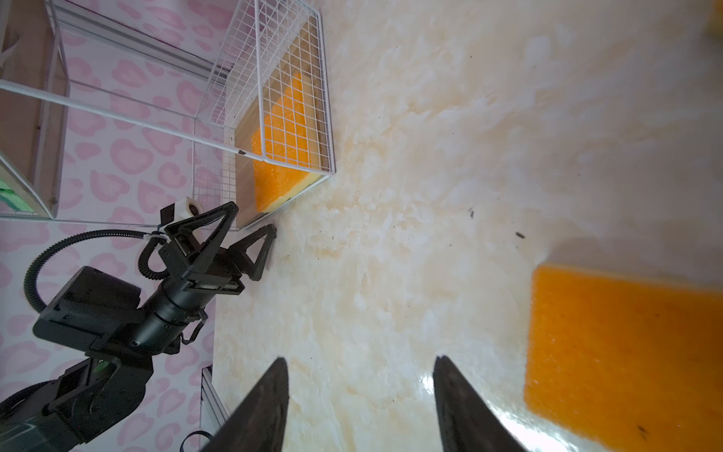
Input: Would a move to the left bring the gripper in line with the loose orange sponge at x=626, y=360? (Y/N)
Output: N
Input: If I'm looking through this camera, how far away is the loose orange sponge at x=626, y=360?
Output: 10.4 centimeters
